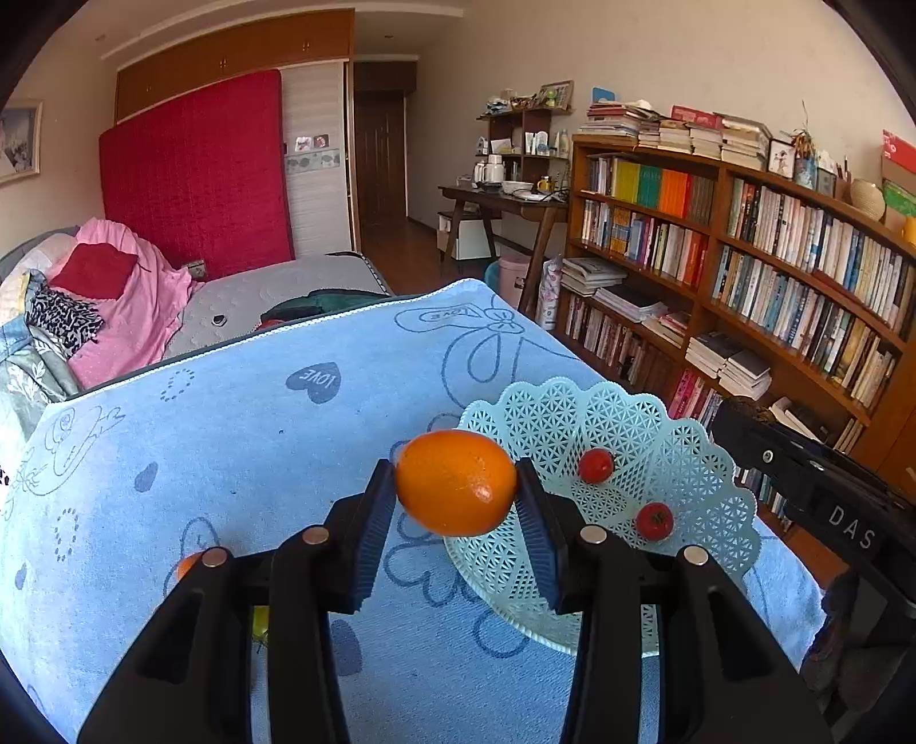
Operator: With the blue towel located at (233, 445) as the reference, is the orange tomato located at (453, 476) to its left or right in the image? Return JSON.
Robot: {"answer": "right"}
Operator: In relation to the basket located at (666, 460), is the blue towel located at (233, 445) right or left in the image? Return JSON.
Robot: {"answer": "left"}
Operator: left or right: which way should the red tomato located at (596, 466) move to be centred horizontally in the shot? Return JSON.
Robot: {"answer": "left"}
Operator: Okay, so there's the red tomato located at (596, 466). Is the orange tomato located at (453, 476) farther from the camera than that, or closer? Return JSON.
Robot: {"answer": "closer"}
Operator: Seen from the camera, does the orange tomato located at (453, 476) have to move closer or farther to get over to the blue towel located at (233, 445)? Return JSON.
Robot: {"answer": "farther"}
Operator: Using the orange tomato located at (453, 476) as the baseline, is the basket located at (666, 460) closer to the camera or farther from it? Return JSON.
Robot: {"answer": "farther"}
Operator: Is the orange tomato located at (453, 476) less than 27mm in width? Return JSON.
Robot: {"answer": false}
